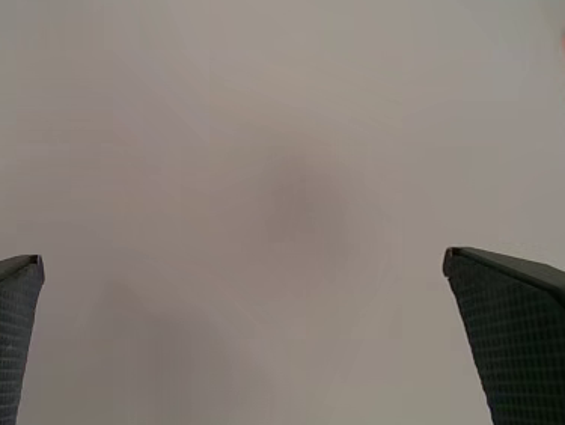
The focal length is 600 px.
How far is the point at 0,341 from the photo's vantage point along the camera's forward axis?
77mm

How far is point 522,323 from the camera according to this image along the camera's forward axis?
8.3cm

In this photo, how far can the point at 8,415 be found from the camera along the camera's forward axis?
0.263 ft

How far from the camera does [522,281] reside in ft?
0.273

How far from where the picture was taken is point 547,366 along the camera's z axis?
0.077 meters

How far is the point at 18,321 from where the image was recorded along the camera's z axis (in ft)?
0.282
